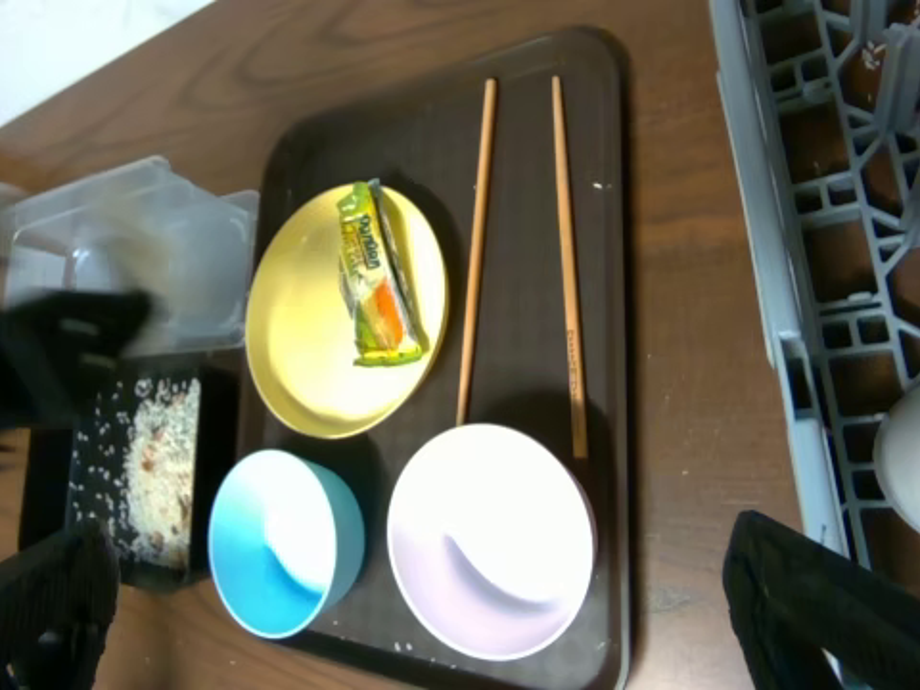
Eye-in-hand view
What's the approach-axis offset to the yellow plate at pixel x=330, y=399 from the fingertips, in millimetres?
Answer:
Measured along the approach axis, the fingertips are short of the yellow plate at pixel x=330, y=399 by 326 mm.
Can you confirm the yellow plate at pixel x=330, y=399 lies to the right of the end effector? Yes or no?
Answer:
No
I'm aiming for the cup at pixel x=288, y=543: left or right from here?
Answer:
With the gripper as reference, the cup at pixel x=288, y=543 sits to the left.
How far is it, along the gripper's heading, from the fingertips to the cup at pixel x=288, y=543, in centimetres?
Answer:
Projected onto the approach axis, the distance from the fingertips to the cup at pixel x=288, y=543 comes to 28.1 cm.
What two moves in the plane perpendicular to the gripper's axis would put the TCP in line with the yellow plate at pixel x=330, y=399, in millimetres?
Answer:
The alignment correction needed for the yellow plate at pixel x=330, y=399 in the gripper's frame is 59 mm to the left and 157 mm down.
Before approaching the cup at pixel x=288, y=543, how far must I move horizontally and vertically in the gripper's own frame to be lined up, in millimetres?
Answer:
The alignment correction needed for the cup at pixel x=288, y=543 in the gripper frame is 90 mm to the left and 252 mm down.
